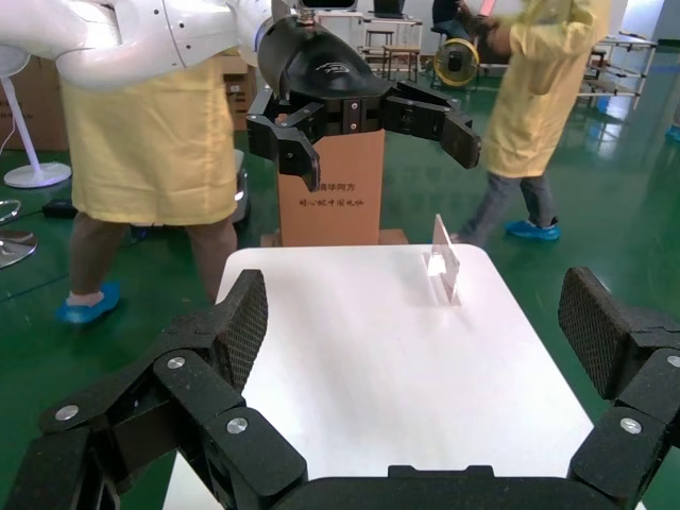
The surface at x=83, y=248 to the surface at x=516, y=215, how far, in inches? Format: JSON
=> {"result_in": 81.5}
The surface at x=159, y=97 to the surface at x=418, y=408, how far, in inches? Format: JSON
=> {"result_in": 36.1}
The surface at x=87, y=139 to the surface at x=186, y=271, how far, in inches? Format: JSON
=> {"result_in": 37.7}
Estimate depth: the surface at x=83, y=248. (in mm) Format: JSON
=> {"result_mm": 1538}
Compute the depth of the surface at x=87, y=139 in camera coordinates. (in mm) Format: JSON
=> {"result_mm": 1189}
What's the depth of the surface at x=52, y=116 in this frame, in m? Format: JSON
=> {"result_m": 3.051}
